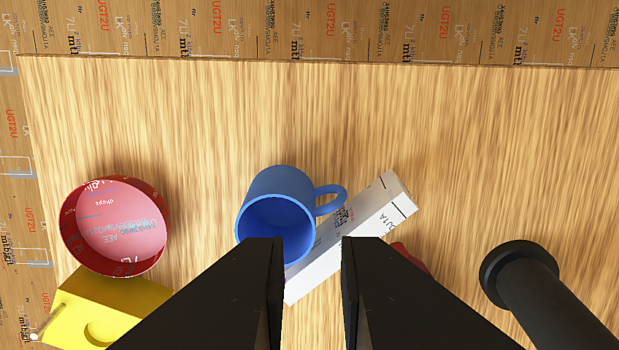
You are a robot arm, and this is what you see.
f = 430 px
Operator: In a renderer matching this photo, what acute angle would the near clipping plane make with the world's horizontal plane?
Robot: roughly 18 deg
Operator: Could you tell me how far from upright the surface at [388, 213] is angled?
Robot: roughly 90 deg
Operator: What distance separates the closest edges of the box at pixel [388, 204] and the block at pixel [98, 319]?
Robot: roughly 0.144 metres
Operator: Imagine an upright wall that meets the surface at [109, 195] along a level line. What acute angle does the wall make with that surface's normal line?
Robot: roughly 0 deg
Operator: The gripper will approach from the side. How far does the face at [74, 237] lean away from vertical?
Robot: roughly 9 deg
